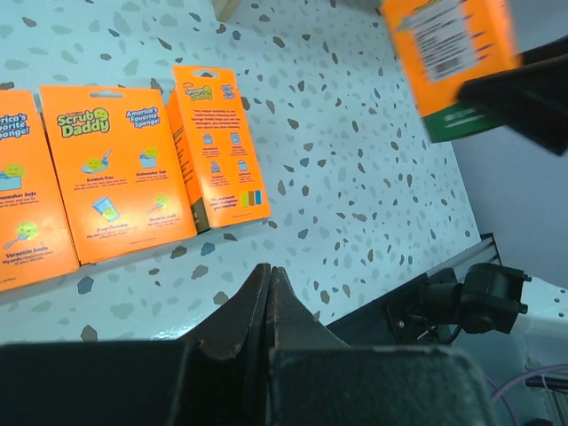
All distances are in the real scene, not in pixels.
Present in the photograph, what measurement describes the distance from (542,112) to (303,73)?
35.8cm

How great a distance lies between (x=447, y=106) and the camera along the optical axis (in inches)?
10.31

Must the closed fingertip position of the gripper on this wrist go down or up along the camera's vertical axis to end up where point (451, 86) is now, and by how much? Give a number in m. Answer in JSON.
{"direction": "up", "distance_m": 0.120}

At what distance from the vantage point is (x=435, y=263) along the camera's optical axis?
0.617 metres

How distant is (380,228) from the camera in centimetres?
55.1

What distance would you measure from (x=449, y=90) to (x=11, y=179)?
1.098ft

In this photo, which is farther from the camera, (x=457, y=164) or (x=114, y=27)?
(x=457, y=164)

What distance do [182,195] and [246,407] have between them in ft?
0.952

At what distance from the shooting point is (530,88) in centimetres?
22.8

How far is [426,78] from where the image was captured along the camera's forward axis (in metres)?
0.261

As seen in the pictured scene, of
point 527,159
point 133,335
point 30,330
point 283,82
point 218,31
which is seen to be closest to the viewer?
point 30,330

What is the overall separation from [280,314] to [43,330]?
0.287 m

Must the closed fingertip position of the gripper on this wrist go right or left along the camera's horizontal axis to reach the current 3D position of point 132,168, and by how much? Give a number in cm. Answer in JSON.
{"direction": "left", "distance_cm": 13.3}

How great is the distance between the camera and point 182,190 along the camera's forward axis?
13.04 inches

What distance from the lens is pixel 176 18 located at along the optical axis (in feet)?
1.359

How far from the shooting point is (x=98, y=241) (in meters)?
0.282

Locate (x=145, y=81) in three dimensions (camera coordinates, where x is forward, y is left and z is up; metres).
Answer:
(0.376, 0.158, 0.148)

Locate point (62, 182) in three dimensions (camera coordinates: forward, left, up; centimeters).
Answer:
(27.5, 18.2, 2.7)

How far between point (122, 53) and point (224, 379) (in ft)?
1.359

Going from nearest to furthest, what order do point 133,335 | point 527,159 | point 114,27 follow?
point 133,335 < point 114,27 < point 527,159

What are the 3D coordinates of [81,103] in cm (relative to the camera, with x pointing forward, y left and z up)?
(29.6, 18.0, 9.7)

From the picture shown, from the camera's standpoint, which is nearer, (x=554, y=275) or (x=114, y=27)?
(x=114, y=27)

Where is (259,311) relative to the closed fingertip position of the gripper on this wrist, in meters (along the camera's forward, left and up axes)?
(-0.053, 0.000, -0.002)

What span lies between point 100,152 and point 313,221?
0.272m

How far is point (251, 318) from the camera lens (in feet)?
0.295

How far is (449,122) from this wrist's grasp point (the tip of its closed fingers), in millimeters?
203

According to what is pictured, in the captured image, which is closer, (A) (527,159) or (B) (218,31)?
(B) (218,31)
